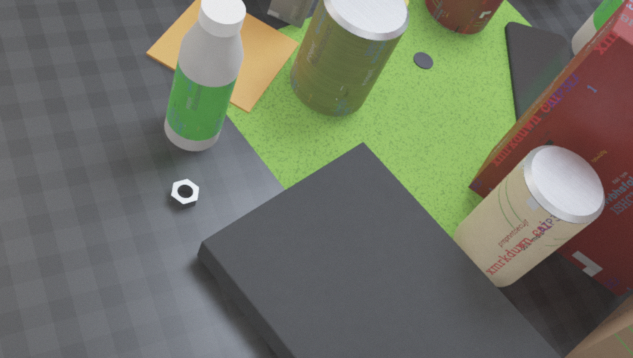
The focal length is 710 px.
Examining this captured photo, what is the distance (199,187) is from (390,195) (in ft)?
0.506

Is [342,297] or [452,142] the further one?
[452,142]

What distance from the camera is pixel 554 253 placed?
0.631 m

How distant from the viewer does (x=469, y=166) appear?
2.150ft

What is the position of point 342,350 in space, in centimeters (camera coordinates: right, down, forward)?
(1.8, 12.0, 49.6)

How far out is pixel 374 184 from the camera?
58.1 centimetres

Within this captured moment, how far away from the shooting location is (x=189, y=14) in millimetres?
648

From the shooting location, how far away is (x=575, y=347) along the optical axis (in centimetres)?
58.0

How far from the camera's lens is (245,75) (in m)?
0.629

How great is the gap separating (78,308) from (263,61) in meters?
0.279

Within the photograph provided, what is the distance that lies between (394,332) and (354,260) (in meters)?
0.061

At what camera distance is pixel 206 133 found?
1.833 ft

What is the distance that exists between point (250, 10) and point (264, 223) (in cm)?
24.6

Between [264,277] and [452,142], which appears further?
[452,142]

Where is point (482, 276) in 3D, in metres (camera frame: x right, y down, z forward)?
(0.133, 0.078, 0.565)

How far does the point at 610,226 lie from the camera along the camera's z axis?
580 mm
